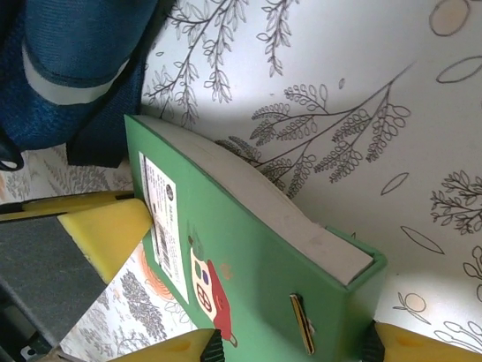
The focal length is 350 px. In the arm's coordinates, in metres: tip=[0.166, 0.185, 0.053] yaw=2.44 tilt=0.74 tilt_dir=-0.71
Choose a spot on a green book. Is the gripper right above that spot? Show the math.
Green book: at (255, 265)
Spot straight below the gripper: (290, 341)
Gap right in the image ≈ -0.015 m
Gap up in the image ≈ 0.016 m
Image right, in the arm's axes = (cos(yaw), sin(yaw)) = (cos(2.44), sin(2.44)) = (-0.764, 0.645)
Image up, in the arm's axes = (-sin(yaw), cos(yaw)) = (-0.645, -0.764)
Move = gap right × image right + gap up × image up = -0.015 × (-0.764, 0.645) + 0.016 × (-0.645, -0.764) = (0.001, -0.022) m
Goal = tip + move = (0.166, 0.185) + (0.001, -0.022) = (0.167, 0.163) m
Length of the move = √(0.001² + (-0.022)²) = 0.022 m
Lined up (within 0.02 m)? 0.022 ≥ 0.02, so no
